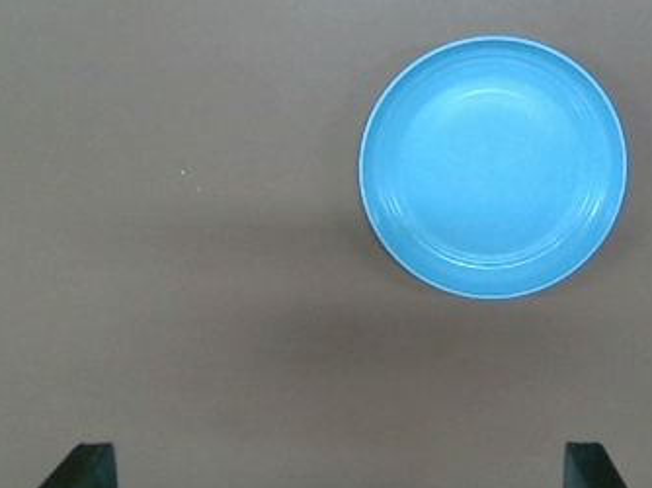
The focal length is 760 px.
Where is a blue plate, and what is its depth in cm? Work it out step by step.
Location: (494, 151)
Edges: (399, 261), (587, 73)
Size in the image = √((587 - 399)² + (261 - 73)²) = 266 px
True size ≈ 19.6 cm
Distance from the camera = focal length · true size / size in the image = 760 · 19.6 / 266 = 56.0 cm
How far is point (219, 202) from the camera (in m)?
0.60
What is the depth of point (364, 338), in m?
0.61
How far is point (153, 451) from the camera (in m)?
0.63
